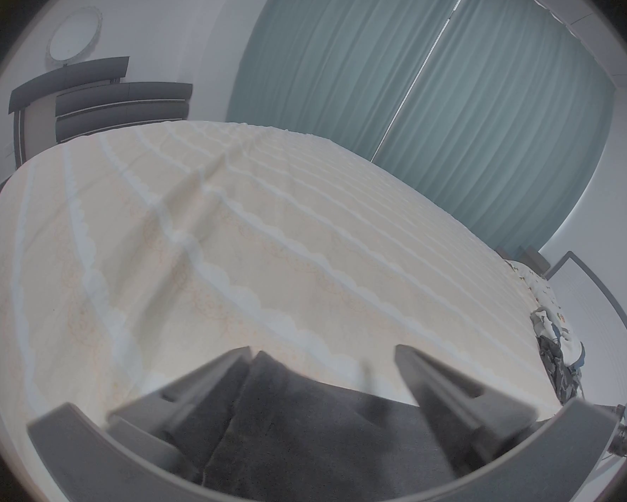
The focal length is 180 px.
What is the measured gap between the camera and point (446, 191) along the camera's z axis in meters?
1.194

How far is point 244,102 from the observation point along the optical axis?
1.499 m

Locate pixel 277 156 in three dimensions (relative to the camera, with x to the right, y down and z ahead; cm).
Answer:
(-8.2, -21.0, 38.2)

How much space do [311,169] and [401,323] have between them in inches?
14.40

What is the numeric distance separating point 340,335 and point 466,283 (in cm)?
32.9

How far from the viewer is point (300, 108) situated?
1362 millimetres

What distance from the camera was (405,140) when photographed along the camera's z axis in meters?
1.168

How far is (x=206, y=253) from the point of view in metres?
0.134

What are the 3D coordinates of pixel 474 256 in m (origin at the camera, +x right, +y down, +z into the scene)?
(0.551, 0.013, 0.499)

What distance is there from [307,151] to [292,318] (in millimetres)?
567

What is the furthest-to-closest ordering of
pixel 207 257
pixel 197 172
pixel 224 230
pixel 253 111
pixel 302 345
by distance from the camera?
pixel 253 111, pixel 197 172, pixel 224 230, pixel 207 257, pixel 302 345

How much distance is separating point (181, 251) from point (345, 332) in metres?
0.138

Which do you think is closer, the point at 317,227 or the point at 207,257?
the point at 207,257

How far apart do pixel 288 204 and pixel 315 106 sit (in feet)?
5.146

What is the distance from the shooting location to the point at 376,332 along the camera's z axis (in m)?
0.139

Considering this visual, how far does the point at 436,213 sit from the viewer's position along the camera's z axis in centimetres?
72.5

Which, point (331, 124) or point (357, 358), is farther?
point (331, 124)

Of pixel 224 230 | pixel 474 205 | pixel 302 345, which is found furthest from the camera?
pixel 474 205

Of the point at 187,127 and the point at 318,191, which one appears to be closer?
the point at 318,191

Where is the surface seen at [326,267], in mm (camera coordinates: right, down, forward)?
(13, 16, 175)

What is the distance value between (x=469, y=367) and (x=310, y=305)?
19.7cm

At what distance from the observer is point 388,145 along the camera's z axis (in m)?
1.240

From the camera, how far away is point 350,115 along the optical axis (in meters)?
1.244
